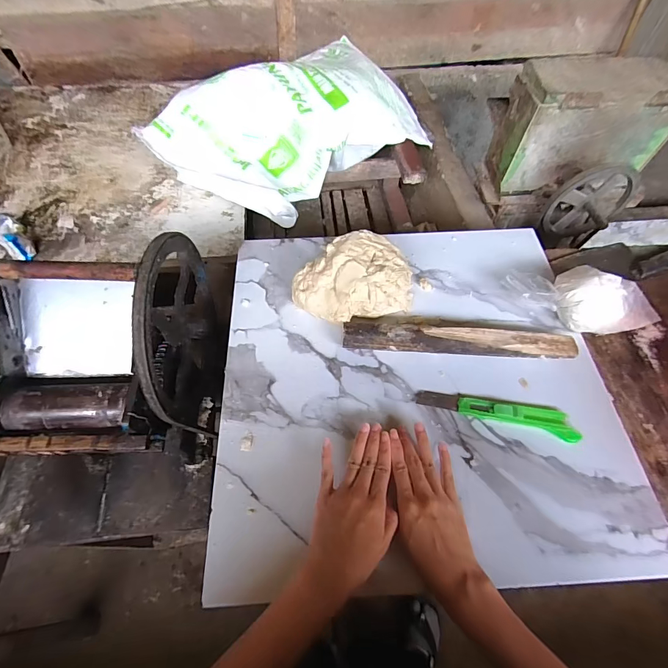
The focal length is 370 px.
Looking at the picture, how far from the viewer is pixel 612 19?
1363 millimetres

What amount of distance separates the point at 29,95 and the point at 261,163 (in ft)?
2.878

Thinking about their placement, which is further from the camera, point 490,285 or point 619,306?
point 490,285

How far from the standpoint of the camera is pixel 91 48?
3.860ft

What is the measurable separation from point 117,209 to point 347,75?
26.24 inches

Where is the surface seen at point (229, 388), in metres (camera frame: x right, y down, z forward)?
(-0.136, 0.071, 0.488)

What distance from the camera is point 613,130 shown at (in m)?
0.823

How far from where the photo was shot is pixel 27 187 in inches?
38.60

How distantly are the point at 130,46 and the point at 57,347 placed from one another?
3.872ft

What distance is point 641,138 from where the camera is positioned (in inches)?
33.03

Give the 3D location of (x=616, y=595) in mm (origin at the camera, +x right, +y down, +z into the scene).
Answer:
(810, 749, 1071)

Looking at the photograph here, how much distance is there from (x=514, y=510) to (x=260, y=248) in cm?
50.6

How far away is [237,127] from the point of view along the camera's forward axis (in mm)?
913

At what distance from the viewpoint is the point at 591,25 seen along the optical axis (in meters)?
1.382

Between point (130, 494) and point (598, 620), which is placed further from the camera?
point (598, 620)

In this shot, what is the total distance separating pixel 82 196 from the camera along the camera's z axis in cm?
97.0

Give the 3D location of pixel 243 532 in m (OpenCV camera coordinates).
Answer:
(-0.097, 0.215, 0.404)

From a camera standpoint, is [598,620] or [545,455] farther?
[598,620]

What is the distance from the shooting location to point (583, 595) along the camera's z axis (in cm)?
110.2

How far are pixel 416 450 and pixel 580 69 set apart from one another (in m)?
0.895

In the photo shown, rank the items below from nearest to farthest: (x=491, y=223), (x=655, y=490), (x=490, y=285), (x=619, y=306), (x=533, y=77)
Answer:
(x=655, y=490) → (x=619, y=306) → (x=490, y=285) → (x=533, y=77) → (x=491, y=223)

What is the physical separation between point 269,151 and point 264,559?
0.887m

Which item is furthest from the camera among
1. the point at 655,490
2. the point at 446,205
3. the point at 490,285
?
the point at 446,205
